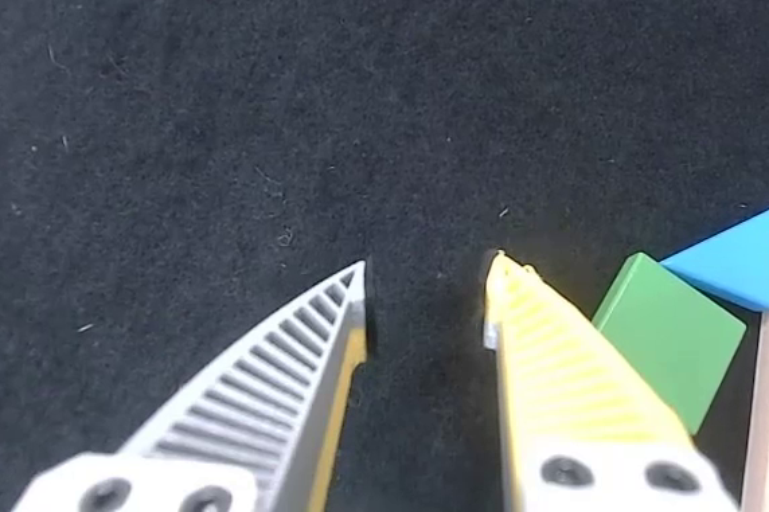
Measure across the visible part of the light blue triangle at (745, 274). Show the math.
Actual size ≈ 2.5 cm
Endpoints: (724, 230), (763, 311)
Size in the image = √((763 − 724)² + (311 − 230)²) = 90 px
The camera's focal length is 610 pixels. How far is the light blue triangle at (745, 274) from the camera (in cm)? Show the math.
Depth = focal length × actual size / size in the image = 610 × 2.5 / 90 = 16.9 cm
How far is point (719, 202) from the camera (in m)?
0.19
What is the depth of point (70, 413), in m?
0.15
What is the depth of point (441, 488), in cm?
15.4
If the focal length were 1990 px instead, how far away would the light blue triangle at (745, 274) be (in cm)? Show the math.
Depth = focal length × actual size / size in the image = 1990 × 2.5 / 90 = 55.3 cm
